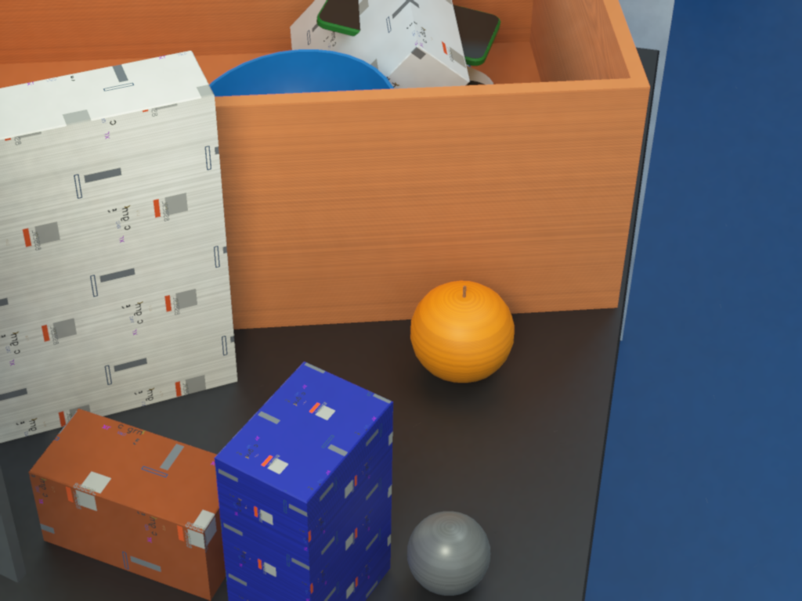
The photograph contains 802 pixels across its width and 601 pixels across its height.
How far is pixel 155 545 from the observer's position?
3.450 feet

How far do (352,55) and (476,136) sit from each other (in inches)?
10.18

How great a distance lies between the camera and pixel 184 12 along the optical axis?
1.51 metres

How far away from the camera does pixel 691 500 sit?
1988 millimetres

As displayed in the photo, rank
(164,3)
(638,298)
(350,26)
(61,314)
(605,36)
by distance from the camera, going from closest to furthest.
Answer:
(61,314)
(605,36)
(350,26)
(164,3)
(638,298)

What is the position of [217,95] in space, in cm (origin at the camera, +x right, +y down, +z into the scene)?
(-15.4, -17.2, 131.5)

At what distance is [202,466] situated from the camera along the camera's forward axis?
41.75 inches

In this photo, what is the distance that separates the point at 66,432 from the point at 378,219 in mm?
289

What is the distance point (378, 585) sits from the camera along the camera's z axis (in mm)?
1081

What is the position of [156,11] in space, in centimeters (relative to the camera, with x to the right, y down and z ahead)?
(-23.5, -27.7, 150.6)

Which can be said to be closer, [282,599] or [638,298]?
[282,599]

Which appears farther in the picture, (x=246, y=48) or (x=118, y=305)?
(x=246, y=48)

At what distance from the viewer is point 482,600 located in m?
1.07

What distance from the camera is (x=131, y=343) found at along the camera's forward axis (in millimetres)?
1155

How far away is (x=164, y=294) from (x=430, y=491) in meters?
0.24

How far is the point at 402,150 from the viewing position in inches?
45.64

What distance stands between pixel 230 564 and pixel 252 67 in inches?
19.09
